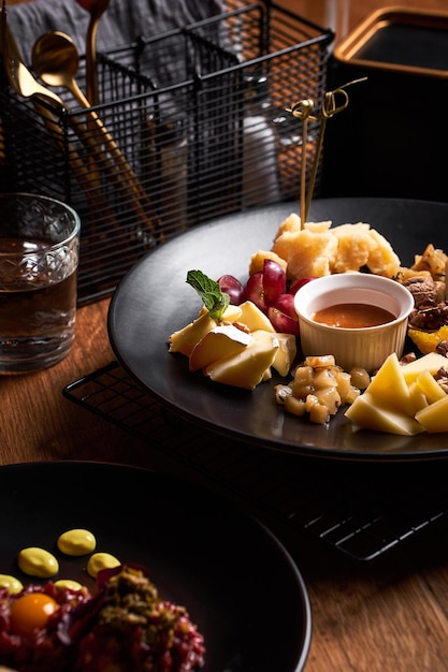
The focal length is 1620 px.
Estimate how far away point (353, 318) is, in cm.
105.1
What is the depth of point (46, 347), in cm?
108.1
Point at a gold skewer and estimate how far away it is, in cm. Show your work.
Location: (322, 117)
Opposite edges: (301, 224), (328, 91)
Size in pixels = √((328 - 301)² + (224 - 91)²) = 136 px
True size ≈ 9.1 cm
Distance from the camera = focal length · true size / size in pixels = 1620 · 9.1 / 136 = 108.4 cm
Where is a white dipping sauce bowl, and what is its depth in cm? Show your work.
Location: (353, 339)
Opposite edges: (298, 315), (406, 322)
Size in pixels = √((406 - 298)² + (322 - 315)²) = 108 px
True size ≈ 6.9 cm
Distance from the camera = focal length · true size / size in pixels = 1620 · 6.9 / 108 = 103.5 cm
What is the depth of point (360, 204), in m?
1.18
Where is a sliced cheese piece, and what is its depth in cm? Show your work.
Location: (380, 417)
Opposite edges: (349, 406), (422, 431)
Size in pixels = √((422 - 349)² + (431 - 406)²) = 77 px
True size ≈ 4.5 cm
Distance from the camera = focal length · true size / size in pixels = 1620 · 4.5 / 77 = 94.7 cm
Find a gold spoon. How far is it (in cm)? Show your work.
Location: (62, 74)
Opposite edges: (41, 35), (146, 216)
Size in pixels = √((146 - 41)² + (216 - 35)²) = 209 px
True size ≈ 14.8 cm
Distance from the camera = focal length · true size / size in pixels = 1620 · 14.8 / 209 = 114.7 cm
